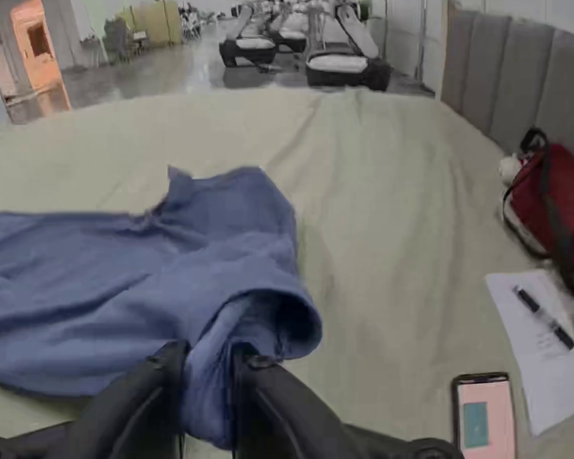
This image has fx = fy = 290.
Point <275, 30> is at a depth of 3.873 m.
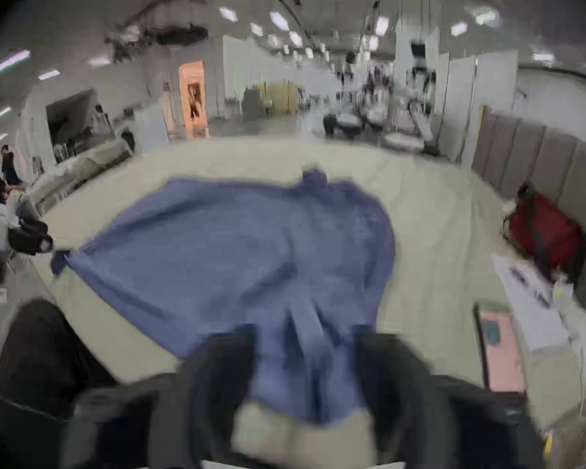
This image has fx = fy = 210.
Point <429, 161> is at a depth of 0.851 m.
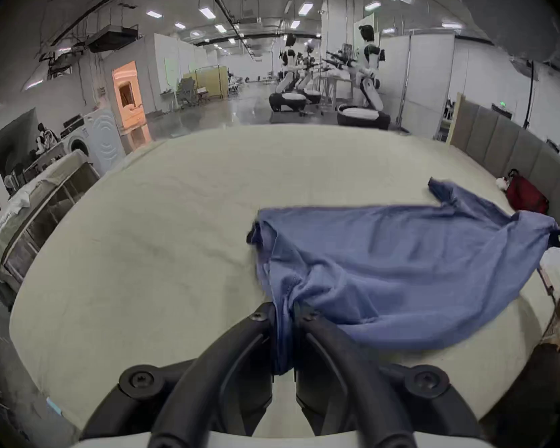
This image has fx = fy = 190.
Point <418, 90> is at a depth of 1.918 m.
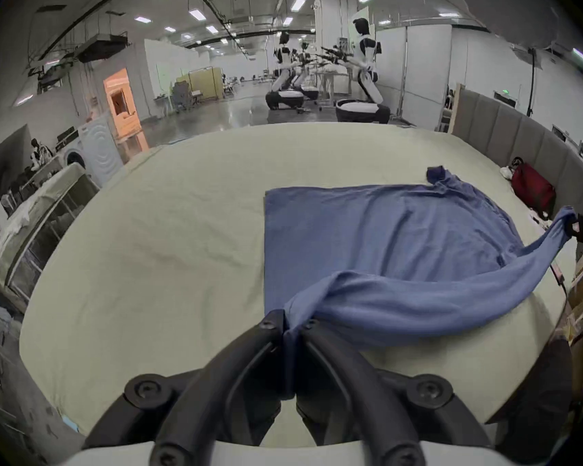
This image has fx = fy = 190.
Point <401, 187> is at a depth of 0.418 m.
